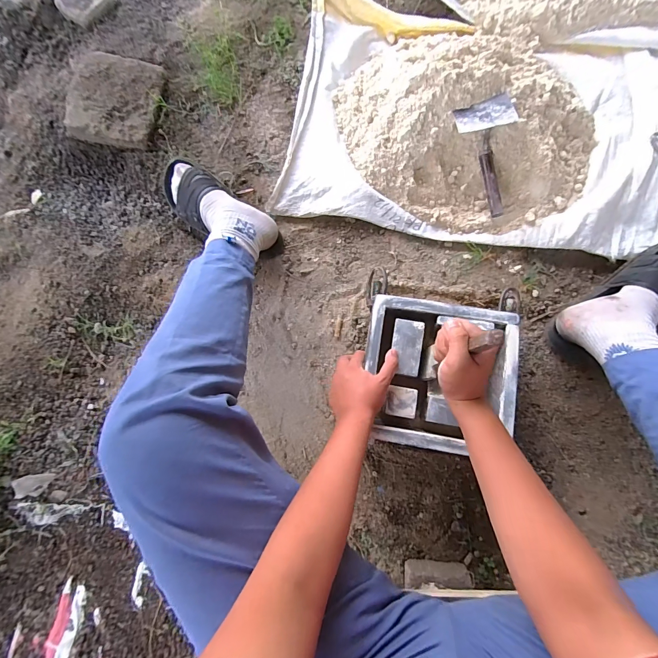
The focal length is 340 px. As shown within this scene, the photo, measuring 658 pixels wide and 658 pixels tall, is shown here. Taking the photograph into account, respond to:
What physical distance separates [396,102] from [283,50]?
12.93 inches

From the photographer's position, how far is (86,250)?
76.5 centimetres

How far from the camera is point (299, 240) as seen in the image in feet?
2.482

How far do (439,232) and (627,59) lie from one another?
1.778 ft

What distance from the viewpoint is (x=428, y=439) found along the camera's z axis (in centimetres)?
54.9

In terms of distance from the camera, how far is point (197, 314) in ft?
1.598

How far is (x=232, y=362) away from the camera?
47.8cm

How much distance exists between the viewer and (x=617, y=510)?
62.9 centimetres

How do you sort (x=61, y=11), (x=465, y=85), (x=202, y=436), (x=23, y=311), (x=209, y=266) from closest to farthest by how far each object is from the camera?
(x=202, y=436) < (x=209, y=266) < (x=465, y=85) < (x=23, y=311) < (x=61, y=11)

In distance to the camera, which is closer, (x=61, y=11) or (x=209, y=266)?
(x=209, y=266)

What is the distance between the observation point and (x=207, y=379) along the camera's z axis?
0.421 metres

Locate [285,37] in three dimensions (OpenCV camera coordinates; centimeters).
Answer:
(-10.3, -68.7, 80.2)

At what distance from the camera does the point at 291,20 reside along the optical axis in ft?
2.665

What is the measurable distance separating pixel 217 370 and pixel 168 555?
0.204 m

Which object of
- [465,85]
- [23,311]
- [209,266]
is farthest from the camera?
[23,311]

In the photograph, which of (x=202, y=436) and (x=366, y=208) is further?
(x=366, y=208)

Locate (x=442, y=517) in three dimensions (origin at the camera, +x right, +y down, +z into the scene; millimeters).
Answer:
(214, 355, 640)

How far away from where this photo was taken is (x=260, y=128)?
79.2 cm

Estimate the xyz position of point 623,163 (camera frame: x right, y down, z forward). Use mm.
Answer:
(593, -332, 684)

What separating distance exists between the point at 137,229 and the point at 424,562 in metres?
0.898

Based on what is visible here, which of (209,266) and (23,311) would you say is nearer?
(209,266)

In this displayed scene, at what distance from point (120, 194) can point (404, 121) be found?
659 millimetres

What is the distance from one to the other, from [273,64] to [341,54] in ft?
0.531
